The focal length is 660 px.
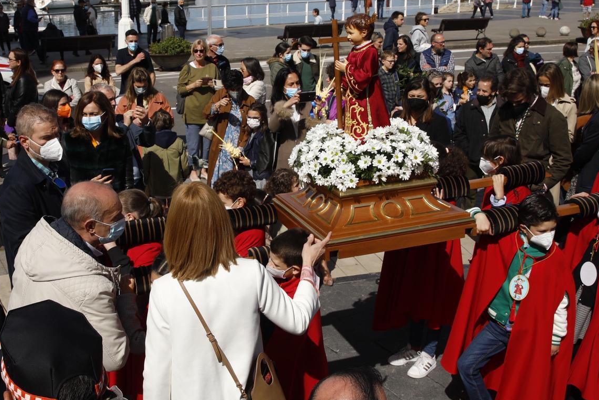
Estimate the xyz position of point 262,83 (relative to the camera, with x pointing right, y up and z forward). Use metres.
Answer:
(-0.52, 1.63, 9.11)

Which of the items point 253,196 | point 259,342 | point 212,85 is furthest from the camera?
point 212,85

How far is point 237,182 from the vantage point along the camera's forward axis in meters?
4.38

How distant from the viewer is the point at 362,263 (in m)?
7.59

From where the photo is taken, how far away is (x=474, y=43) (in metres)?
24.4

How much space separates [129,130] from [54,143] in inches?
108

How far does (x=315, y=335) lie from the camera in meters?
3.90

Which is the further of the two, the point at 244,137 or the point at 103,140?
the point at 244,137

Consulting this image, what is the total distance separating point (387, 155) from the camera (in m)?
3.87

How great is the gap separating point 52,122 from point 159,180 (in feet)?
7.10

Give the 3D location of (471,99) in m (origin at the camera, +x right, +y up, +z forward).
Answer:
(2.01, 1.19, 7.94)

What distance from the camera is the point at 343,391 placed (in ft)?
7.69

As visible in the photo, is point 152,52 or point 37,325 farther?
point 152,52

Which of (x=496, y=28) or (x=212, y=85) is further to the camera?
(x=496, y=28)

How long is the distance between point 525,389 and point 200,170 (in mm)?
4832

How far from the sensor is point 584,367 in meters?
4.72

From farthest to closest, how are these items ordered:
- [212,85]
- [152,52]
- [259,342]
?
1. [152,52]
2. [212,85]
3. [259,342]

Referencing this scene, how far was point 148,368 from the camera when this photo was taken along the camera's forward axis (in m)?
3.06

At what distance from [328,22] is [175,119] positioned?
11.4 metres

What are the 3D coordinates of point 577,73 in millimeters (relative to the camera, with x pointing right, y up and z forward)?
(4544, 2094, 11237)

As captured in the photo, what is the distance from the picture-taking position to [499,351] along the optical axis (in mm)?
4440

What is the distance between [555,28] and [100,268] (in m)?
28.7

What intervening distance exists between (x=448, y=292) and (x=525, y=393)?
102 cm
